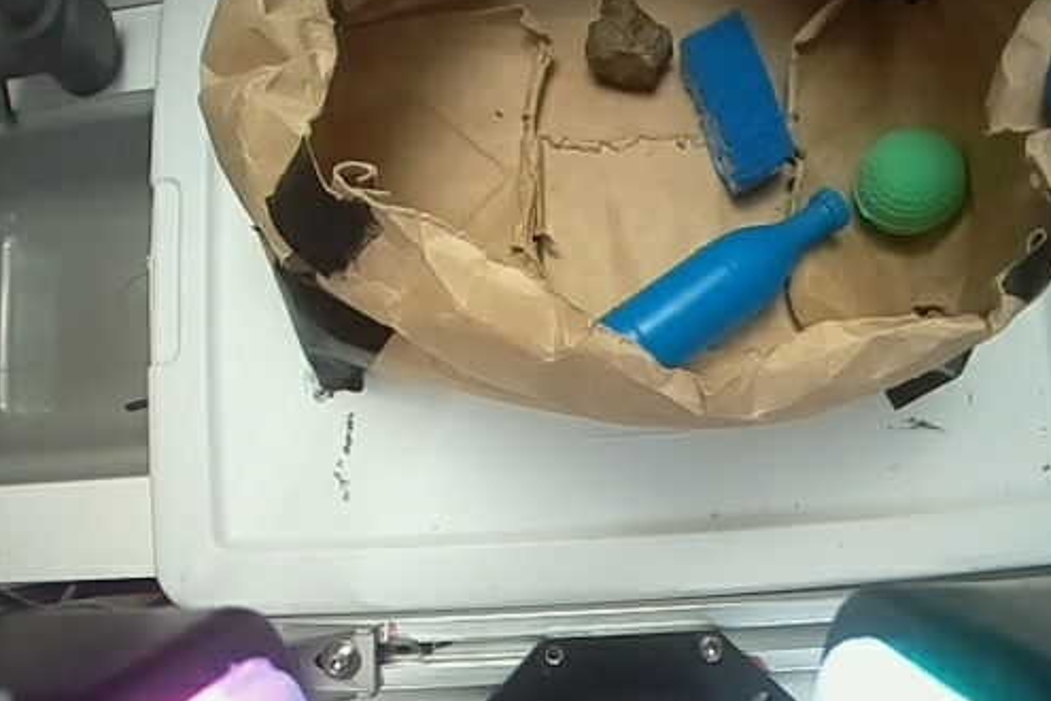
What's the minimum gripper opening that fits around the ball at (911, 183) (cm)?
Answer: Probably around 4.1 centimetres.
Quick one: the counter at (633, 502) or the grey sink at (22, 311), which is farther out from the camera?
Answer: It would be the grey sink.
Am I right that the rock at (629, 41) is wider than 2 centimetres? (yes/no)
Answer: Yes.
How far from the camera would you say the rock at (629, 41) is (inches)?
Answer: I'd estimate 10.8 inches.
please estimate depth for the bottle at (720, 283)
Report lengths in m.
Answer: Maybe 0.258 metres.
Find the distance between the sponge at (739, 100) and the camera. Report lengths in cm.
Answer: Roughly 27.0 centimetres from the viewpoint.
